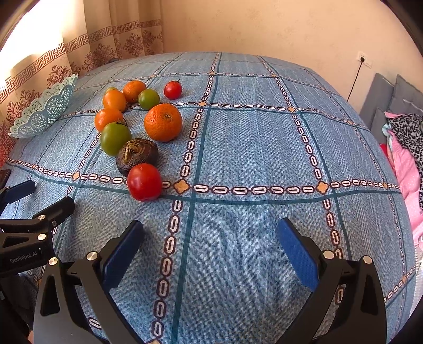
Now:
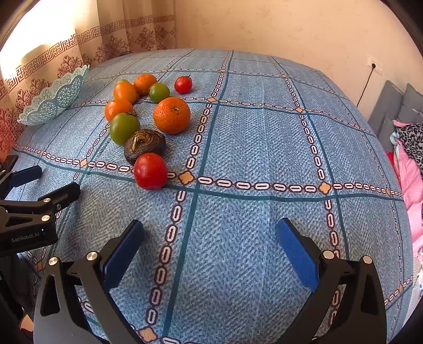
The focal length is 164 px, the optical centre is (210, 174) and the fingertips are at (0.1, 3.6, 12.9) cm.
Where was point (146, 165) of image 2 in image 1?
[139, 176]
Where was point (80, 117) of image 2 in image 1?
[70, 128]
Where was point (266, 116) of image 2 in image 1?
[259, 117]
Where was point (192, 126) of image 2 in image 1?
[184, 132]
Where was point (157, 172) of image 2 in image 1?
[151, 183]
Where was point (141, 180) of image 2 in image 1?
[135, 192]
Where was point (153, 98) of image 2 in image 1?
[143, 105]
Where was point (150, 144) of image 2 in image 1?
[142, 153]
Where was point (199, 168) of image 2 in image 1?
[194, 175]
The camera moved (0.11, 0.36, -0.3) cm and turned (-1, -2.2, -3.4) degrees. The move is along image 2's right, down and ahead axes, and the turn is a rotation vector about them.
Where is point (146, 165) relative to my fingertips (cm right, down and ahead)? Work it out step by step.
Same point in image 1: (139, 176)
Lens distortion: small
Without the rotation = (139, 176) rotated by (1, 2.2, 3.4) degrees = (146, 169)
Shift in y = 169 - 165 = 4 px, too small to triangulate
Depth by eye ≈ 11.4 cm
Right of the camera ≈ -4.7 cm
Down from the camera ≈ -0.7 cm
Offset = (right, down, depth) - fingertips = (-4.7, -0.7, 11.4) - (0.1, 3.6, 12.9) = (-4.8, -4.3, -1.5) cm
Between the fingers? no
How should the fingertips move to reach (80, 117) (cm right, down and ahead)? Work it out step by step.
Same point in image 1: (70, 128)
Lens distortion: too large to triangulate
Depth by eye ≈ 19.9 cm
Right of the camera ≈ -22.1 cm
Down from the camera ≈ -9.7 cm
Offset = (right, down, depth) - fingertips = (-22.1, -9.7, 19.9) - (0.1, 3.6, 12.9) = (-22.2, -13.3, 7.0) cm
Between the fingers? no
